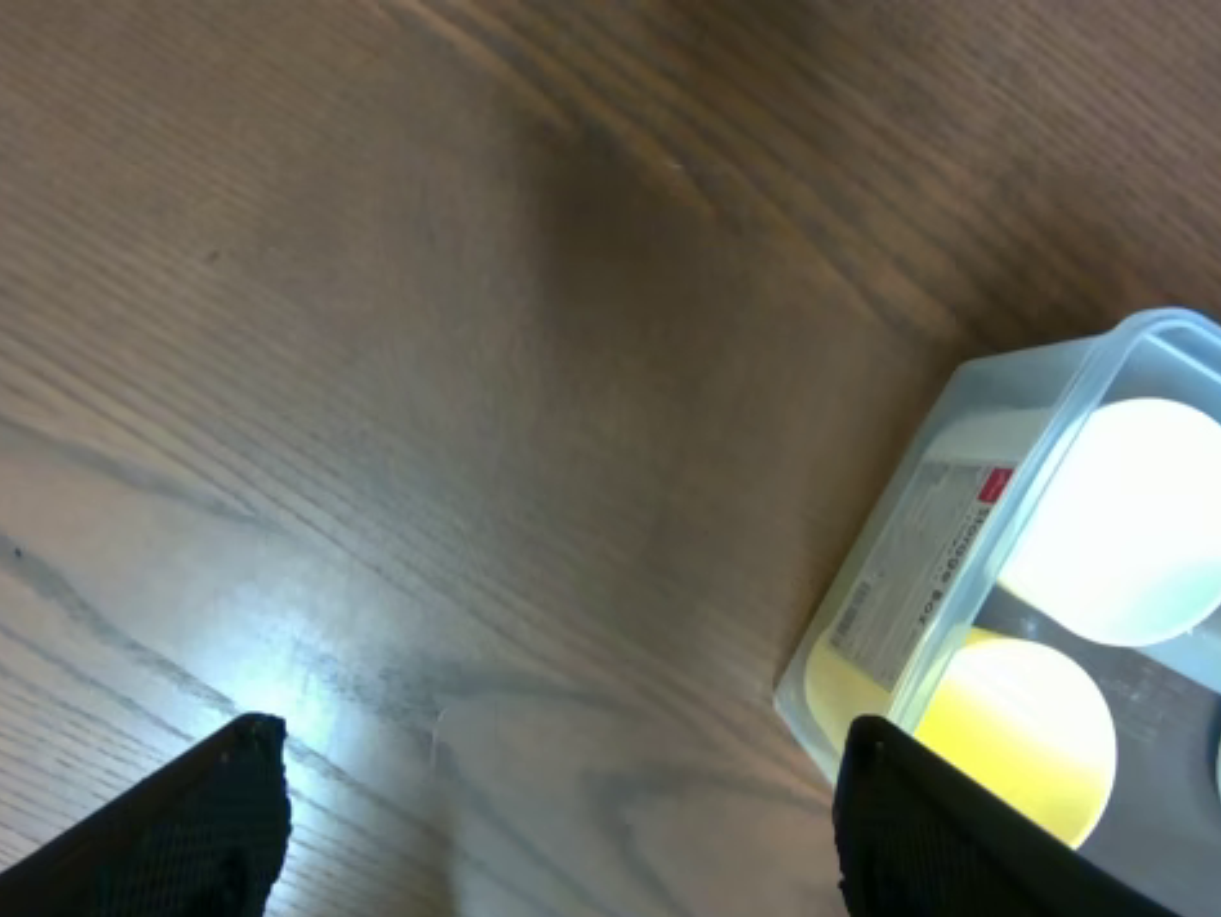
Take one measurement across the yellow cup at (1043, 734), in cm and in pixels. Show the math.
Physical span ≈ 6.2 cm
Edge pixels: (949, 672), (1114, 782)
Apparent span = √((1114 − 949)² + (782 − 672)²) = 198 px
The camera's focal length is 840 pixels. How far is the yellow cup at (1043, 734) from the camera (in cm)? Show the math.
Depth = focal length × physical span / apparent span = 840 × 6.2 / 198 = 26.3 cm
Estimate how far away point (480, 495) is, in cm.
31.5
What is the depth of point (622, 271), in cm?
31.4
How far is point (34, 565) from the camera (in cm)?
29.9
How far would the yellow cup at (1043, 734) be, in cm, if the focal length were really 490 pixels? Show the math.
Depth = focal length × physical span / apparent span = 490 × 6.2 / 198 = 15.3 cm
